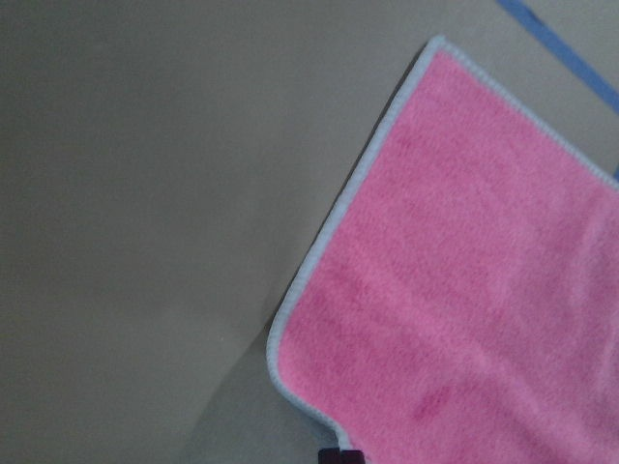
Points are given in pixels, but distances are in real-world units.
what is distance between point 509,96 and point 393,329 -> 13.4 centimetres
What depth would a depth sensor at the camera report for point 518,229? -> 23.7 centimetres
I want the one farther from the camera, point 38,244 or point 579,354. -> point 579,354
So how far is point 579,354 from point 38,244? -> 28.2 centimetres
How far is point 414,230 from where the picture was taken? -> 22.1 centimetres
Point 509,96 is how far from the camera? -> 23.3 centimetres
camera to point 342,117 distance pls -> 21.2 centimetres
